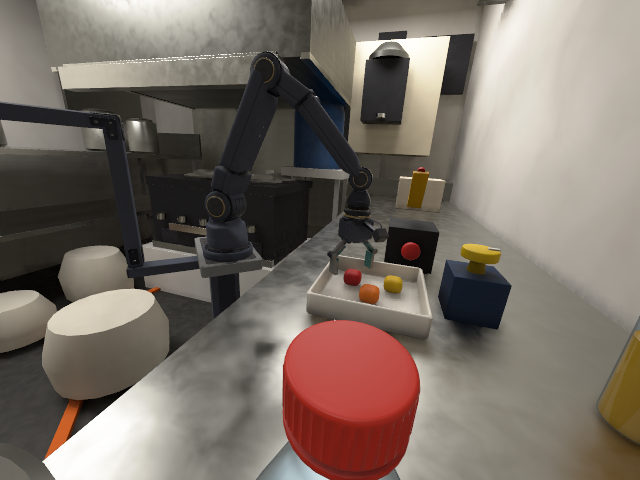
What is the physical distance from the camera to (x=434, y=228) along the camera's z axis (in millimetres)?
757

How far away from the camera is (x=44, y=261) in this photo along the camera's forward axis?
2681mm

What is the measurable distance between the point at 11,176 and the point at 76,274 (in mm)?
1347

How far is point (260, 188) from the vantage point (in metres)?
1.888

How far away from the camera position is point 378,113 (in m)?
2.064

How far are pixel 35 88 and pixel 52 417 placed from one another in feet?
9.818

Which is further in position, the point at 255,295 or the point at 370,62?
the point at 370,62

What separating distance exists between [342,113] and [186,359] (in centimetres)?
237.8

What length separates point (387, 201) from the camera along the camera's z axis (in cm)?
218.6

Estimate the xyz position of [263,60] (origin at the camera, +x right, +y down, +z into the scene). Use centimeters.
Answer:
(-11.5, -36.4, 51.3)

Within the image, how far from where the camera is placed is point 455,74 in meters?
2.432

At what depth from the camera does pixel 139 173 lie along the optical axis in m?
3.535

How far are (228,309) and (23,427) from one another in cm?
153.2

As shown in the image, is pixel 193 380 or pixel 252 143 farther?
pixel 252 143

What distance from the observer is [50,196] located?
2.655 meters

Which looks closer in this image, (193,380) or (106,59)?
(193,380)

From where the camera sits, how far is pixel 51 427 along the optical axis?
3.869 feet

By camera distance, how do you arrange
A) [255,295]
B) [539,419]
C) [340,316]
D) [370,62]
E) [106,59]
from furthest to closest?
[370,62]
[106,59]
[255,295]
[340,316]
[539,419]

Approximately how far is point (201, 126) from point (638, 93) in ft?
12.384

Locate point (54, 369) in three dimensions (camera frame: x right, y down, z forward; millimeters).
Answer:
(-1264, 616, 1205)

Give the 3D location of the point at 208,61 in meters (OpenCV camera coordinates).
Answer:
(-0.605, -0.969, 1.374)

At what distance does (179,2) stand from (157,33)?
21.8 cm

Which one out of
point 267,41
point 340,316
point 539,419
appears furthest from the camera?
point 267,41
